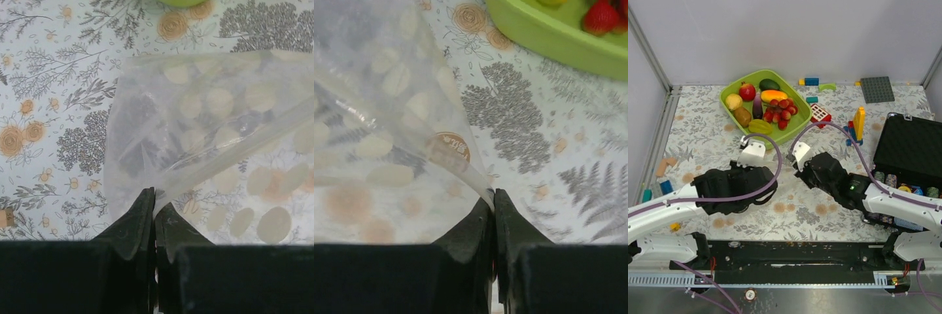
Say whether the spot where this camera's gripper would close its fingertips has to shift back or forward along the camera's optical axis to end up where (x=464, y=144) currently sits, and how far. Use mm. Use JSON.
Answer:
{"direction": "forward", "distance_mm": 147}

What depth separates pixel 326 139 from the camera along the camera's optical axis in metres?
0.277

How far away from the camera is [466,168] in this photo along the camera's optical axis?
29.1 cm

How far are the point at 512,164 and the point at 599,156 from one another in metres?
0.107

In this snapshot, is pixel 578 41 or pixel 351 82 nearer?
pixel 578 41

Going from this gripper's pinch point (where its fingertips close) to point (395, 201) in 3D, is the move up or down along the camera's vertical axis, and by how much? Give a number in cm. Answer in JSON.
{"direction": "down", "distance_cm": 2.2}

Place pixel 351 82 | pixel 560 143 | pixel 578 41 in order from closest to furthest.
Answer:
pixel 578 41
pixel 351 82
pixel 560 143

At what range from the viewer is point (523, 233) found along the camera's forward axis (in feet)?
0.276

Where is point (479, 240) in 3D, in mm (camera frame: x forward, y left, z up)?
(79, -2, -23)

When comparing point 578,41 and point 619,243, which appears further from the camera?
point 619,243

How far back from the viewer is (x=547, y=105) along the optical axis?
0.321m

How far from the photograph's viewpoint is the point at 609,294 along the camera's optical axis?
2.9cm

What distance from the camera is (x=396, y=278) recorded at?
0.032m

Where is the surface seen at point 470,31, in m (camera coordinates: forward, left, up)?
(0.324, 0.001, 0.142)

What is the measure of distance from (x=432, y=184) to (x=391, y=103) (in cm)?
9.2

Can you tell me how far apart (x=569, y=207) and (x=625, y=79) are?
169 millimetres

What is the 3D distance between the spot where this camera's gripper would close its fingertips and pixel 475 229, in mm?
61

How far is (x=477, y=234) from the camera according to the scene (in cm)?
8.4

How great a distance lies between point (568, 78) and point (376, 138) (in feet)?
0.748

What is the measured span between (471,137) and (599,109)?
163mm

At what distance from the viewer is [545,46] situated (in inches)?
11.71

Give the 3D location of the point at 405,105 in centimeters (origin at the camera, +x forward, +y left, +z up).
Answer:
(29.5, 6.5, 5.2)

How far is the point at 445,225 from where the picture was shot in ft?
0.913

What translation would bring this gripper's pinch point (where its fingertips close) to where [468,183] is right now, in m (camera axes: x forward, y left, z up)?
(0.140, 0.015, -0.007)

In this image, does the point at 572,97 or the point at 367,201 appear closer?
the point at 367,201

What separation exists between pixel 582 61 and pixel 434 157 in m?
0.191

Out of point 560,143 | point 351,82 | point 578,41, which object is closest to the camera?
point 578,41
